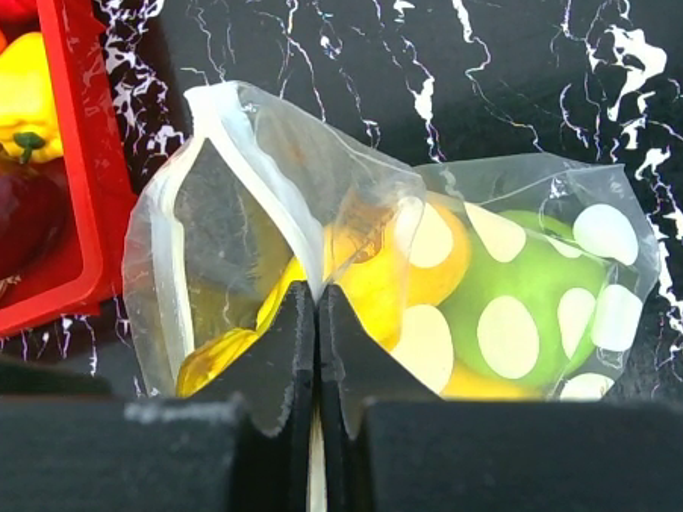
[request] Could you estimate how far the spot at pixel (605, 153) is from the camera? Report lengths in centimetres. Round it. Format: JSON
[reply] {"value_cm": 34}
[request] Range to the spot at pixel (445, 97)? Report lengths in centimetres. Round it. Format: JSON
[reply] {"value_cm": 37}
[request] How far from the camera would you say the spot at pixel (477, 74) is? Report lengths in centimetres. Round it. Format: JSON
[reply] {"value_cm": 37}
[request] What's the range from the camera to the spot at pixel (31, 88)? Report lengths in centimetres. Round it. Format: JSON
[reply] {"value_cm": 38}
